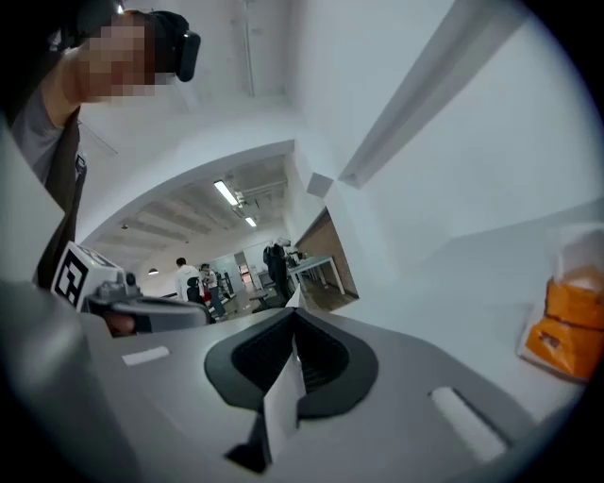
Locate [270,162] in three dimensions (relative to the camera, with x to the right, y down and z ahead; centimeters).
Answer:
(-67.3, -173.7, 295.8)

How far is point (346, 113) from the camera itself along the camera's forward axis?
29.49 inches

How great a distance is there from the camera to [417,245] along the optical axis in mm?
791

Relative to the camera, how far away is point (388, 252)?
1099 mm

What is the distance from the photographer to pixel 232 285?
4.818 m

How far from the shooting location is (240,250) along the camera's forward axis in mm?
5071

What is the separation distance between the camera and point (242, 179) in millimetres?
3213

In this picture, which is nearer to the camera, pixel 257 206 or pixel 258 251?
pixel 257 206

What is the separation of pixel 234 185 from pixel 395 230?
3.606 m

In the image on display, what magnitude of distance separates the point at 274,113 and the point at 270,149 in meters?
0.522

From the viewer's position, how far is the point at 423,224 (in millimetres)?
709

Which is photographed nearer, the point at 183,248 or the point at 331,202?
the point at 331,202

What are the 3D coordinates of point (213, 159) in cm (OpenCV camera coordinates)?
(-89.9, -83.1, 124.1)

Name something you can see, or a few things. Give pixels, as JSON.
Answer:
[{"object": "thin white tissue", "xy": [280, 401]}]

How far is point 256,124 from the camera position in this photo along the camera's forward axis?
133.4 cm

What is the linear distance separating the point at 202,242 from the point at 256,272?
2.437m

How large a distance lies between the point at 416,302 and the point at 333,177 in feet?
3.868
